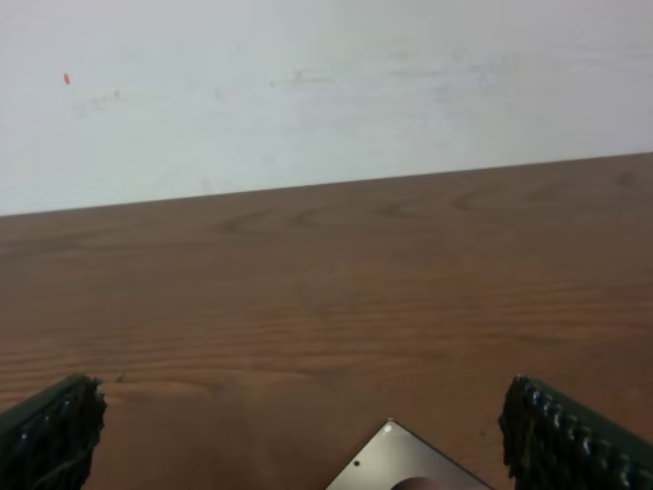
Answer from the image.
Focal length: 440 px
Where along the depth axis is the pale wall at x=302, y=95, counting from the camera in inches? Number only. 23
Estimate how far from the lens the surface at x=597, y=247 is. Use inches. Number only. 18
Is the surface at x=599, y=40 further away from the camera than the surface at x=193, y=241? yes
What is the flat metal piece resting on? A brown wooden surface
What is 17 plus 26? 43
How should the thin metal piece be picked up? Grip it gently by opposite edges
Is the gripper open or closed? The gripper is open, with a wide gap between its two fingers.
At what distance from the camera does the surface at x=630, y=360 appear in inches? Number only. 13
